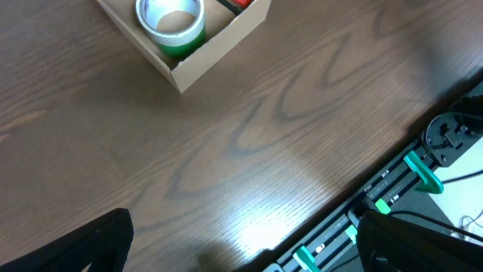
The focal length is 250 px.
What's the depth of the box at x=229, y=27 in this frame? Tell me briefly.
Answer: The box lies at roughly 31.5 centimeters from the camera.
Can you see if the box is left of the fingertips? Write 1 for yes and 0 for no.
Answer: 1
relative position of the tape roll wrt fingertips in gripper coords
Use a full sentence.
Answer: Using the gripper's own axes, the move from the fingertips to the tape roll is 8.9 centimeters left, 3.8 centimeters up and 28.8 centimeters forward.
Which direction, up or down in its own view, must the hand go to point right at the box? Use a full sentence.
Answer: In the wrist camera image, pointing straight at the box requires the gripper to move up.
